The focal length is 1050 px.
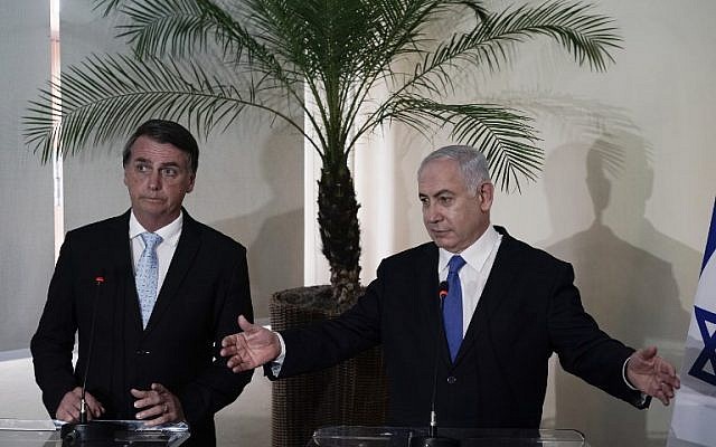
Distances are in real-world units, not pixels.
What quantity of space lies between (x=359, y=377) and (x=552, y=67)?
1.80 meters

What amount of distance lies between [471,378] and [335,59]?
2188mm

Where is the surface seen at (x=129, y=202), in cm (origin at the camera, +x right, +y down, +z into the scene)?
(-121, -11, 553)

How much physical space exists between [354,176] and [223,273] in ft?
11.8

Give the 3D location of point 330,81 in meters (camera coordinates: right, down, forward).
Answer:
(-0.13, -0.66, 4.80)

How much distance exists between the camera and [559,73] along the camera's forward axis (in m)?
5.14

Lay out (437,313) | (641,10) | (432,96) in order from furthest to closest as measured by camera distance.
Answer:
1. (432,96)
2. (641,10)
3. (437,313)

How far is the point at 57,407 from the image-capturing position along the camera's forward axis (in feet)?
9.45

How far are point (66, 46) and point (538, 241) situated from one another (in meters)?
2.58

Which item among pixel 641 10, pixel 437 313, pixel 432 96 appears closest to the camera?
pixel 437 313

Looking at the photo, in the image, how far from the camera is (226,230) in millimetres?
5949

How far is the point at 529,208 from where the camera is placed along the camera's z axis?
17.5 feet

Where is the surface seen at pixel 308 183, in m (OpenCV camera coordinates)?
(-0.30, -0.24, 6.32)

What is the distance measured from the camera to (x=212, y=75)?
5723 mm

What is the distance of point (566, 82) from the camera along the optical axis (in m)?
5.10

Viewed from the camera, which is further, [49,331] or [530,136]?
[530,136]

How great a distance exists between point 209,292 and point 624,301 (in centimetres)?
240

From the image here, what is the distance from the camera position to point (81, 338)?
311 cm

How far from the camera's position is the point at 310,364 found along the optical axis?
301 centimetres

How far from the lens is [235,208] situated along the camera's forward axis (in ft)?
19.6

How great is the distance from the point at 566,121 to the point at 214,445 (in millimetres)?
2663

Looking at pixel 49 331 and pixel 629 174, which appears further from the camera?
pixel 629 174

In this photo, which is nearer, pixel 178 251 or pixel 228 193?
pixel 178 251
